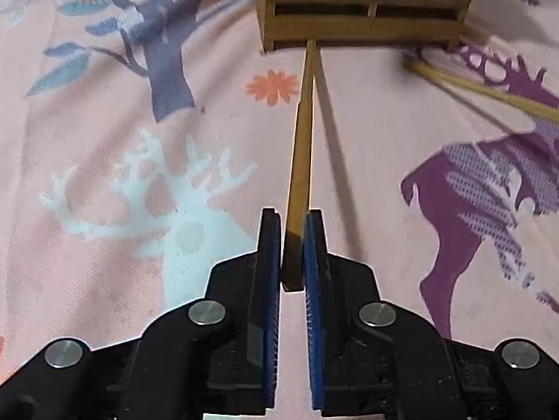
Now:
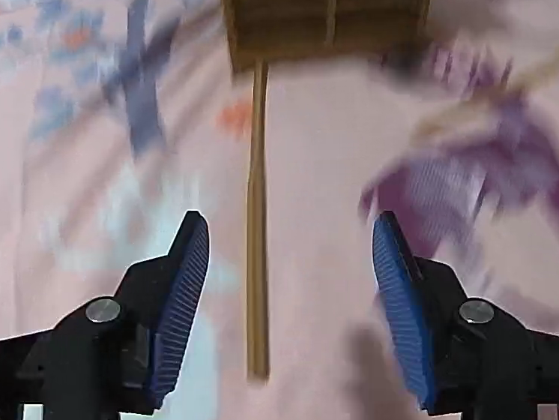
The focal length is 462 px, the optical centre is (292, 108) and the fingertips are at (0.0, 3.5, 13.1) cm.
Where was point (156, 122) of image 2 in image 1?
[181, 86]
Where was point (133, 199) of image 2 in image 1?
[154, 165]
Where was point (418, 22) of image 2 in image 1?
[458, 17]
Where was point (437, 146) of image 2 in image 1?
[476, 144]
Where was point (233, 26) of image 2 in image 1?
out of view
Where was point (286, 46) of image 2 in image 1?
[323, 23]
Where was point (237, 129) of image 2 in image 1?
[269, 101]
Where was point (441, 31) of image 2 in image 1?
[474, 35]
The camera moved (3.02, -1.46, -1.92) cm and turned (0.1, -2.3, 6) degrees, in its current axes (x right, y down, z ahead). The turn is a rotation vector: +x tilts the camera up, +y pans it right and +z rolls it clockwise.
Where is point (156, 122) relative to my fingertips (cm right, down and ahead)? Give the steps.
In image 1: (181, 86)
Lens distortion: small
Without the rotation = (181, 86) rotated by (-0.1, 2.3, -6) degrees = (199, 98)
Parallax in x = 199 - 156 = 43 px
Pixels from centre = 199 - 292 = -93 px
Depth = (focal length * move right - pixels from centre * move ahead) / parallax = (462 * 3.02 - (-93) * (-1.92)) / 43 = (1395.24 - 178.56) / 43 = 1216.68 / 43 = 28.3 cm
Right of the camera ≈ -8.6 cm
Down from the camera ≈ 0.9 cm
From the fingertips = (right, down, depth) - fingertips = (-8.6, 0.9, 28.3) - (0.0, 3.5, 13.1) = (-8.6, -2.6, 15.2) cm
Between the fingers? no
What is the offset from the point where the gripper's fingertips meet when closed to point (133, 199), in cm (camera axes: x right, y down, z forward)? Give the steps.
In image 1: (154, 165)
Lens distortion: too large to triangulate
Depth ≈ 23.5 cm
Right of the camera ≈ -8.6 cm
Down from the camera ≈ 4.9 cm
From the fingertips = (right, down, depth) - fingertips = (-8.6, 4.9, 23.5) - (0.0, 3.5, 13.1) = (-8.6, 1.4, 10.4) cm
Between the fingers? no
